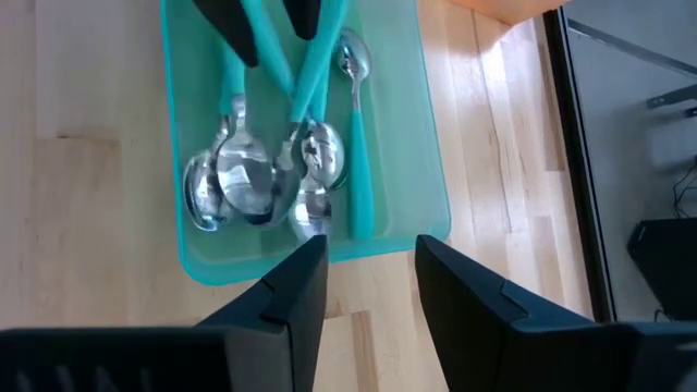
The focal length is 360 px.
### Would you say the pale teal handle at (x=272, y=58) is left or right of the gripper? Tell me briefly.
Pretty sure it's left.

### how much do we translate the arm in the plane normal to the approach direction to target the pale-handled utensil at (x=352, y=48)
Tell me briefly.
Adjust 6 mm left and 68 mm up.

### Vertically, in the gripper's view, how far is the pale teal handle at (x=272, y=58) from the jaws' center line? Tell me briefly.
Approximately 59 mm up.

